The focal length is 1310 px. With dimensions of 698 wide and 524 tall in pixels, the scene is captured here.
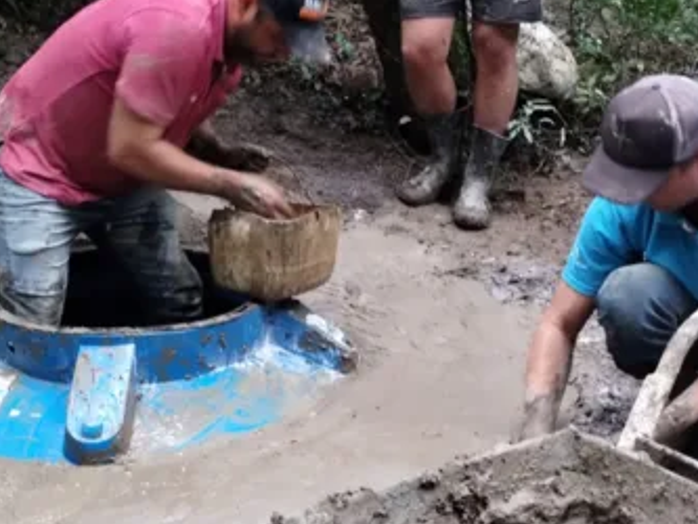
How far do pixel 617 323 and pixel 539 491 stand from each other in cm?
66

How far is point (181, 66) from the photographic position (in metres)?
3.38

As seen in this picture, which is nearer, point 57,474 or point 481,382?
point 57,474

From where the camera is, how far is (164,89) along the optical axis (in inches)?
133

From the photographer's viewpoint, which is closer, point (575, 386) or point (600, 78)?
point (575, 386)

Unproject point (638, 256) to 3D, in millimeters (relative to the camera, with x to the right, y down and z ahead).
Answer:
(708, -13, 3208)

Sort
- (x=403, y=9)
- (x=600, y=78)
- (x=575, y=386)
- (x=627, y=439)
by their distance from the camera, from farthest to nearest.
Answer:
(x=600, y=78) > (x=403, y=9) > (x=575, y=386) > (x=627, y=439)

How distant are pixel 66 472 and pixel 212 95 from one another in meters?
1.10

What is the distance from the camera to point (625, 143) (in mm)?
2630

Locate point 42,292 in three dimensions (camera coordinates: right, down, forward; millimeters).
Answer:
(-862, 86, 3683)

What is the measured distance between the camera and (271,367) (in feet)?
12.1

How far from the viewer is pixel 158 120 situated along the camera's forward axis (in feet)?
11.1

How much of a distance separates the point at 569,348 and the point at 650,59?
331 centimetres

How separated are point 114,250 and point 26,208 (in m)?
0.39

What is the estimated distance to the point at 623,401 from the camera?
376 cm

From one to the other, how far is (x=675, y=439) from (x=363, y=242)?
189cm

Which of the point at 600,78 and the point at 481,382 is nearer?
the point at 481,382

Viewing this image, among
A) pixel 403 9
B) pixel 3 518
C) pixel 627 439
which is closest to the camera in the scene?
pixel 627 439

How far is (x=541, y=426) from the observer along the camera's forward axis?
9.45 feet

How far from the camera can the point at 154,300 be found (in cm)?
402

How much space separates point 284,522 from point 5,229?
1.58 m

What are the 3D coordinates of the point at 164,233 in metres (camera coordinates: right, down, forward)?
(-0.55, -0.08, 3.90)

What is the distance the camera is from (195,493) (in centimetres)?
318
